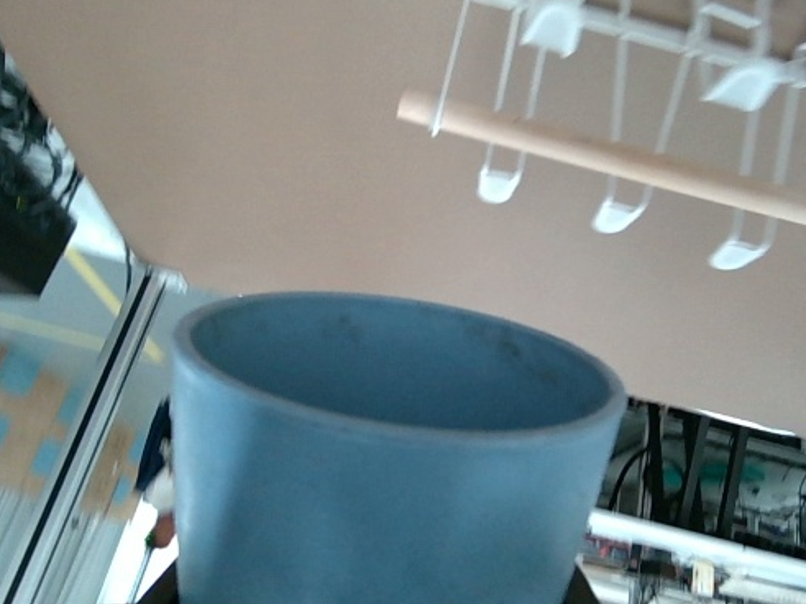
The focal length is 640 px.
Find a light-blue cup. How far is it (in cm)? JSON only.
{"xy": [391, 462], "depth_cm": 8.8}
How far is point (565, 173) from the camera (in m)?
0.558
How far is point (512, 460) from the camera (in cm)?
9.2
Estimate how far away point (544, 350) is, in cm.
14.0
